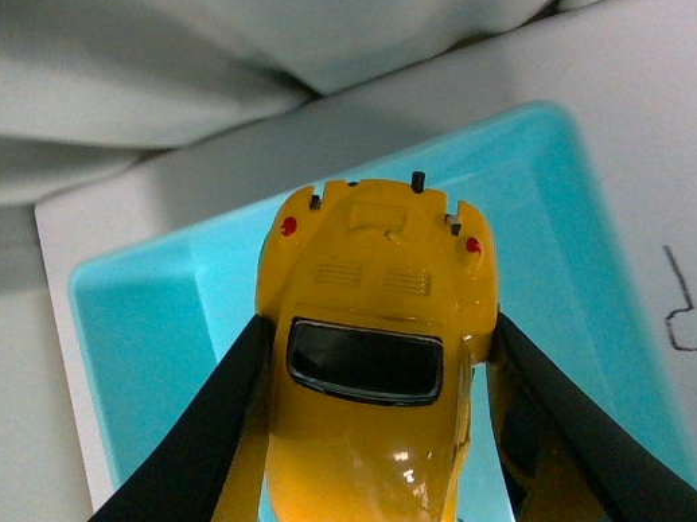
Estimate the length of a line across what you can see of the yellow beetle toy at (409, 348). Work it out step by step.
Real span ≈ 3.5 cm
Edges: (273, 348), (487, 348)
Span in pixels = 487 − 273 = 214 px
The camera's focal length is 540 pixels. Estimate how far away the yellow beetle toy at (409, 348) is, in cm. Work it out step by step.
Distance from the camera = focal length × real span / span in pixels = 540 × 3.5 / 214 = 8.8 cm
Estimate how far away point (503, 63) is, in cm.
30.0
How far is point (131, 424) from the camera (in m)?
0.277
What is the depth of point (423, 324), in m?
0.084
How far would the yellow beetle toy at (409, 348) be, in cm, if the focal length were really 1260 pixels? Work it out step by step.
Distance from the camera = focal length × real span / span in pixels = 1260 × 3.5 / 214 = 20.6 cm
